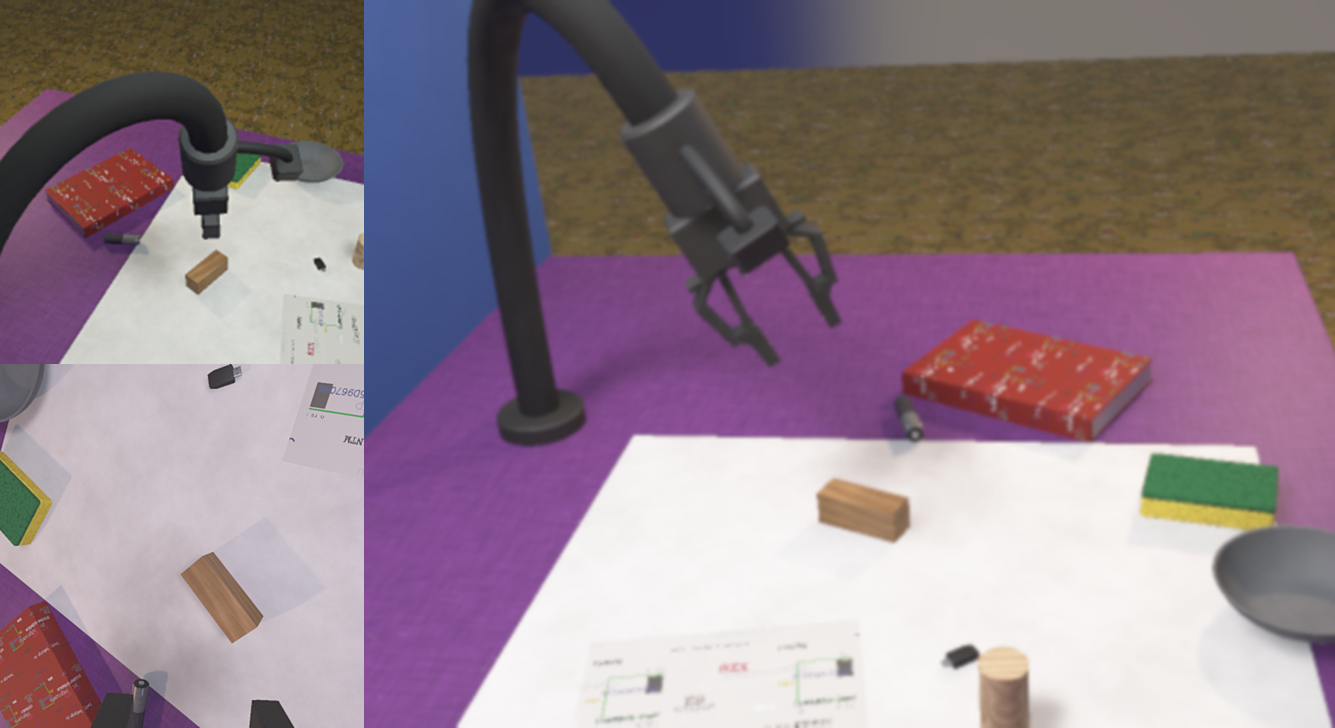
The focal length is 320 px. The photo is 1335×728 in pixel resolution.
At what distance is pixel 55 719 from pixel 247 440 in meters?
0.393

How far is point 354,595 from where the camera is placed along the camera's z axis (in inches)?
10.56

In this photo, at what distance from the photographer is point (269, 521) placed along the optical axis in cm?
28.9

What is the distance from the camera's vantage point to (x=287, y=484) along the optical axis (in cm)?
28.0

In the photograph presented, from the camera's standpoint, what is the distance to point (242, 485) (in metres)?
0.296

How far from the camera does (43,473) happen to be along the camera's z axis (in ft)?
1.292

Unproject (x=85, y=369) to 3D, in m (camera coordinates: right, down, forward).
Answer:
(-0.107, -0.197, 0.352)

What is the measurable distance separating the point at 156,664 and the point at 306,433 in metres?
0.276

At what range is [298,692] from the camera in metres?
0.295

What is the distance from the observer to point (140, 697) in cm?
34.8

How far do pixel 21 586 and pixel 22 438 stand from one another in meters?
0.194

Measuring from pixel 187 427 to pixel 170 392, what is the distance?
39 millimetres

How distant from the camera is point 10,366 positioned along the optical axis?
0.391 metres

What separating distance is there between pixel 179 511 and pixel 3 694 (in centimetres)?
35.4

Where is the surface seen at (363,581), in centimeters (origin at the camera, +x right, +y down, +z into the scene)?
(14.8, 2.9, 26.5)

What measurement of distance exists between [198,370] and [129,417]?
0.280 ft

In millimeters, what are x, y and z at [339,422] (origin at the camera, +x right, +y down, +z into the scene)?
(126, -99, 259)

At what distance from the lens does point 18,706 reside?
1.381 ft
